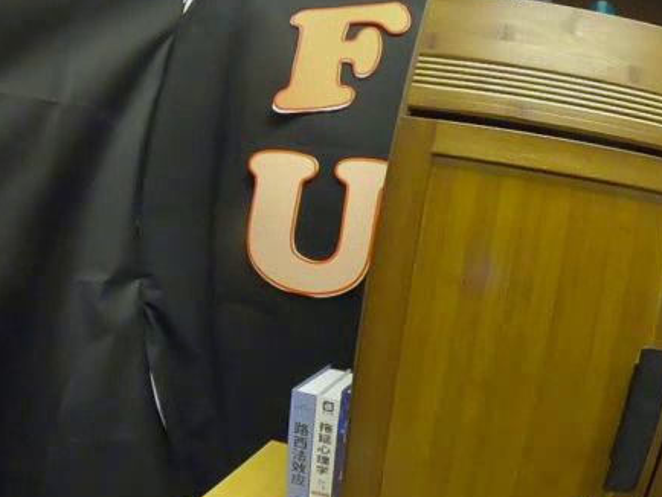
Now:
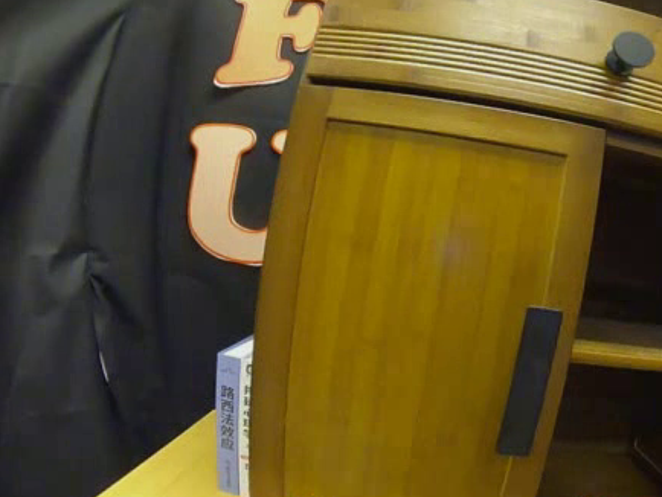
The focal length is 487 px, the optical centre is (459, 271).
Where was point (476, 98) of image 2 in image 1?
[581, 134]
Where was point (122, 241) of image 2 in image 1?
[176, 268]
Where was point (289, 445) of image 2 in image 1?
[385, 485]
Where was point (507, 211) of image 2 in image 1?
[617, 250]
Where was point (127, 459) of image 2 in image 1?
[178, 488]
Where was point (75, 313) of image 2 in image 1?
[126, 340]
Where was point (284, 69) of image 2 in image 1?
[345, 95]
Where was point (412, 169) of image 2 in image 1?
[522, 208]
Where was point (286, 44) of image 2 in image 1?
[345, 70]
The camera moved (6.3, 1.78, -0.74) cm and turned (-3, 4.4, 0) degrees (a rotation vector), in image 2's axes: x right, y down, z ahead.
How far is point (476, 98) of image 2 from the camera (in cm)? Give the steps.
In image 1: (581, 134)
Lens distortion: too large to triangulate
Depth by eye ≈ 41.4 cm
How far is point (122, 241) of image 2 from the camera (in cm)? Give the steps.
In image 1: (176, 268)
Lens distortion: too large to triangulate
Depth by eye ≈ 91.9 cm
